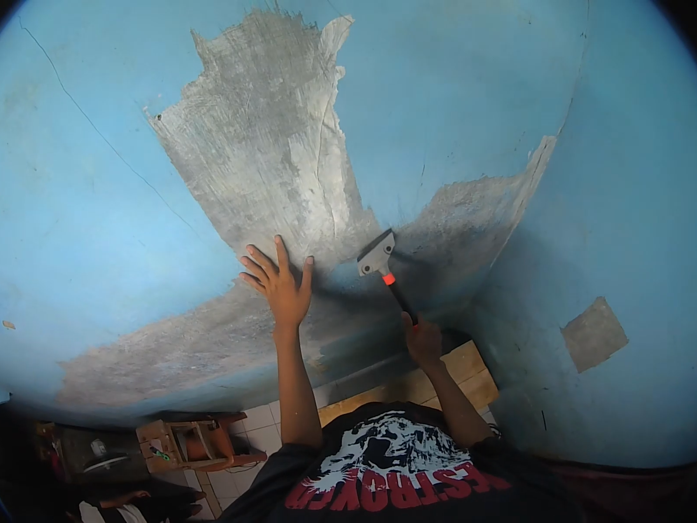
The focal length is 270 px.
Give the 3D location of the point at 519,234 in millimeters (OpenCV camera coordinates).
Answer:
(634, -104, 846)

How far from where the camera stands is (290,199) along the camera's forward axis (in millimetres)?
388

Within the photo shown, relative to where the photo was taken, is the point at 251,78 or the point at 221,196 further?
the point at 221,196

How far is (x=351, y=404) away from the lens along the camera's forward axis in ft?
4.579

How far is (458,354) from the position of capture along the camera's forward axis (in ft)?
4.834

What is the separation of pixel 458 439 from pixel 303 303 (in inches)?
15.88

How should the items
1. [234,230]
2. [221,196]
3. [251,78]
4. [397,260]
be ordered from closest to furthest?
[251,78] → [221,196] → [234,230] → [397,260]

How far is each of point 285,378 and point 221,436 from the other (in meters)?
1.588

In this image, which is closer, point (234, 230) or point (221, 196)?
point (221, 196)

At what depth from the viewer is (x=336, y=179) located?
1.279ft

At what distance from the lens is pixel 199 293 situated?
47.4cm

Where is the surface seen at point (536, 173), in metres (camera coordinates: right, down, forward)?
(0.538, -0.254, 0.595)

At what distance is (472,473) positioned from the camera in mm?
229

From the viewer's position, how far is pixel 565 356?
75.4 centimetres

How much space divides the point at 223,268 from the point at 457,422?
1.761 feet

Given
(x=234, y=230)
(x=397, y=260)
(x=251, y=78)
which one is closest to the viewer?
(x=251, y=78)

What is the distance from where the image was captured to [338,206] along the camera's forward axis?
0.441m

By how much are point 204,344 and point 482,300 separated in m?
1.284

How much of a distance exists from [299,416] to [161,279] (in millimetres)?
344

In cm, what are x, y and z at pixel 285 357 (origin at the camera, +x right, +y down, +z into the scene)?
(-11.3, 17.2, 45.4)

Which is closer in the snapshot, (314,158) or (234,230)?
(314,158)

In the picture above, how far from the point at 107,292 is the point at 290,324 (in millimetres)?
359

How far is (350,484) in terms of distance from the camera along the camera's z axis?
23.3 centimetres
